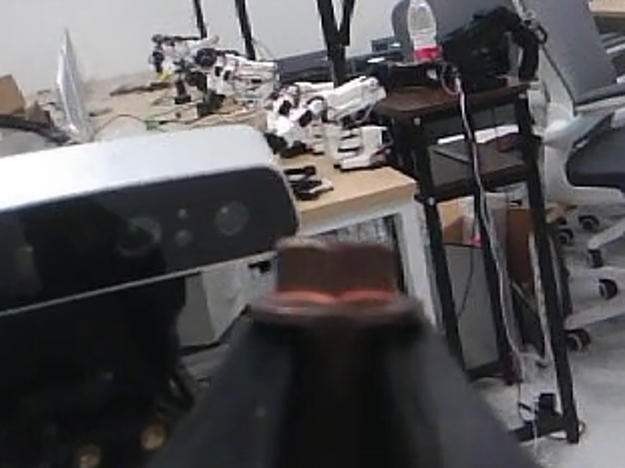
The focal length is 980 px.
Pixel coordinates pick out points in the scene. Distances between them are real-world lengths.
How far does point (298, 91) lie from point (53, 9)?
210.7 cm

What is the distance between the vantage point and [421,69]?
2.294m

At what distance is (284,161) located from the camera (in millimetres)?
2171

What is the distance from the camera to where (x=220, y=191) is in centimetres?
20.3

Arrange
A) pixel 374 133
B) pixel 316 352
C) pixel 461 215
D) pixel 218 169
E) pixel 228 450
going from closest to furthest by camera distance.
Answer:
pixel 228 450 → pixel 316 352 → pixel 218 169 → pixel 374 133 → pixel 461 215

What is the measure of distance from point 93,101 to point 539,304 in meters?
2.105

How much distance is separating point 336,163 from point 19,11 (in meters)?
2.295

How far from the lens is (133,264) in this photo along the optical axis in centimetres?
20.2

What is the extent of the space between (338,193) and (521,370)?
3.203 ft

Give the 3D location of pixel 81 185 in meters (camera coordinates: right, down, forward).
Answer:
(-0.045, -0.009, 0.193)

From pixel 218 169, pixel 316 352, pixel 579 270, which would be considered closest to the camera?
pixel 316 352

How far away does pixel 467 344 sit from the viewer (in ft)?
8.729

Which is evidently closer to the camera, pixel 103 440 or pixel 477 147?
pixel 103 440

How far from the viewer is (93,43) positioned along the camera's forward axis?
4039mm

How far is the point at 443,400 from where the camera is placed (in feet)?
0.319

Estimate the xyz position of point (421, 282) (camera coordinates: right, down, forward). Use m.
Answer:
(0.221, 0.097, 2.026)

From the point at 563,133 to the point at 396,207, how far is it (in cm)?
82.1

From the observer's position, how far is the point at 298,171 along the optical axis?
2.087 metres

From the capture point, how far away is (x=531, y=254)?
265.4 centimetres

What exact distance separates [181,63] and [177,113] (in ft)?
1.582

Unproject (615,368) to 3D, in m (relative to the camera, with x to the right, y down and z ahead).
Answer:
(0.788, 0.346, 2.612)

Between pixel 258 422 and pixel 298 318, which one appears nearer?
pixel 258 422

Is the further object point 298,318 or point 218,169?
point 218,169
